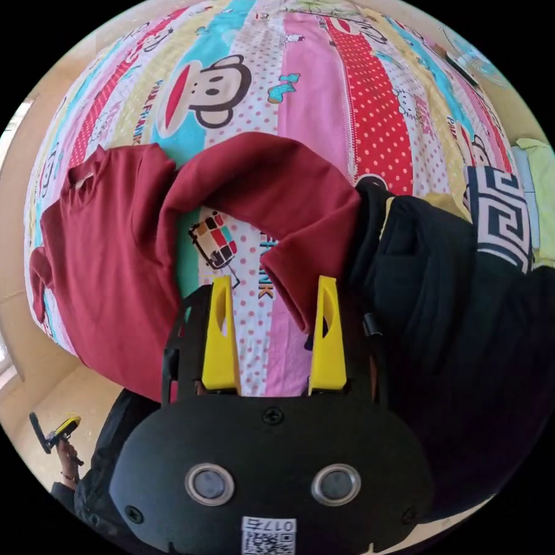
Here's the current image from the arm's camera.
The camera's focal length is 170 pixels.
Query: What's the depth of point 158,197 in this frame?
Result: 0.200 m
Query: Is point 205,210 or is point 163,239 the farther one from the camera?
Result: point 205,210
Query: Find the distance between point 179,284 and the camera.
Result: 0.254 m
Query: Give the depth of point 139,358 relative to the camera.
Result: 0.262 m
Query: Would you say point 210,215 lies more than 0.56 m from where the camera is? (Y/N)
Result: N
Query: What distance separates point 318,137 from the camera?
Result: 0.207 m
